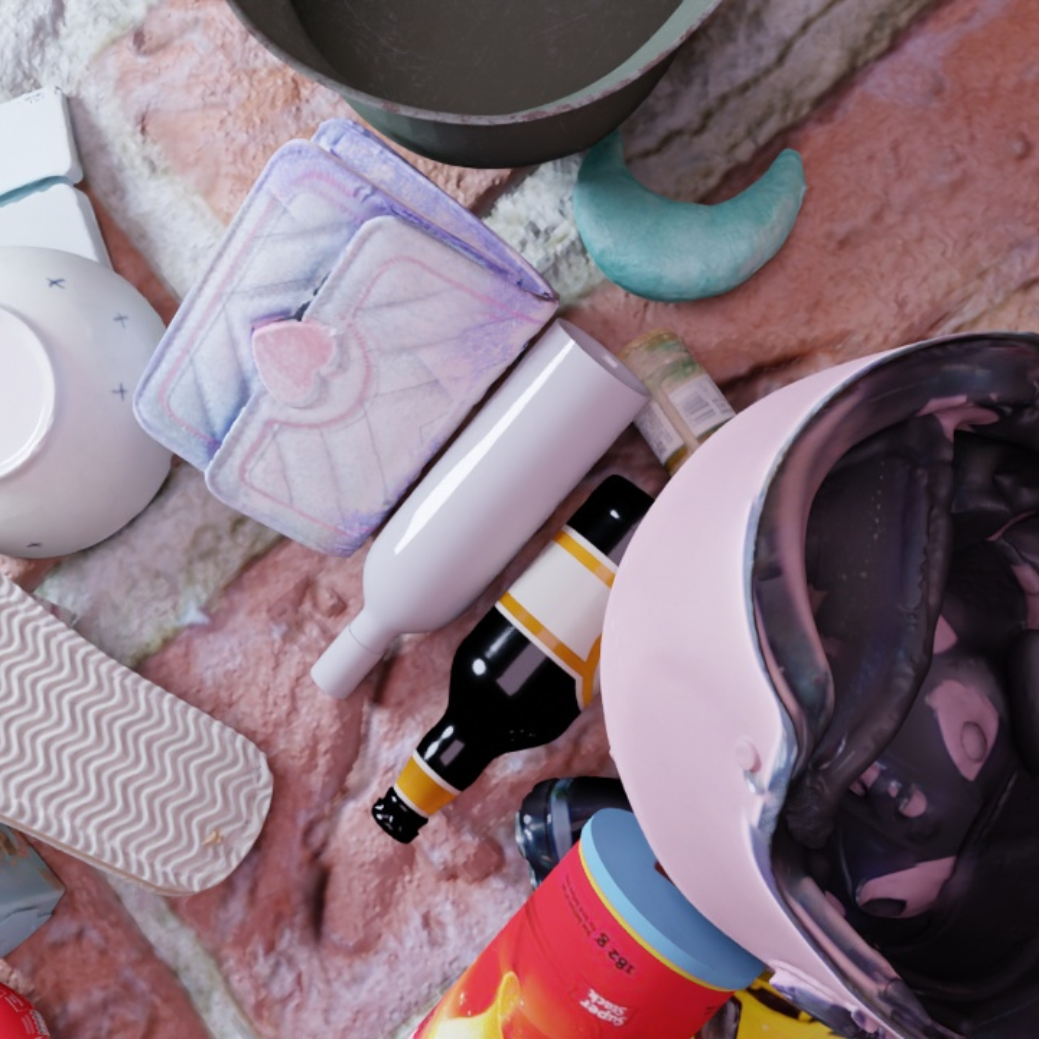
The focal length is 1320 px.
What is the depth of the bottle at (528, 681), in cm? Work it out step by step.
Edge pixels: (651, 498), (375, 823)
True size ≈ 18.5 cm
Size in the image = √((651 - 375)² + (823 - 498)²) = 426 px
Depth = focal length × true size / size in the image = 1320 × 18.5 / 426 = 57.3 cm
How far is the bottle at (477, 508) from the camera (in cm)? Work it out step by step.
Edge pixels: (606, 352), (324, 692)
True size ≈ 19.4 cm
Size in the image = √((606 - 324)² + (692 - 352)²) = 442 px
Depth = focal length × true size / size in the image = 1320 × 19.4 / 442 = 57.9 cm
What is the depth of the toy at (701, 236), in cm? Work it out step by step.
Edge pixels: (572, 211), (800, 211)
True size ≈ 10.4 cm
Size in the image = 800 - 572 = 228 px
Depth = focal length × true size / size in the image = 1320 × 10.4 / 228 = 60.2 cm
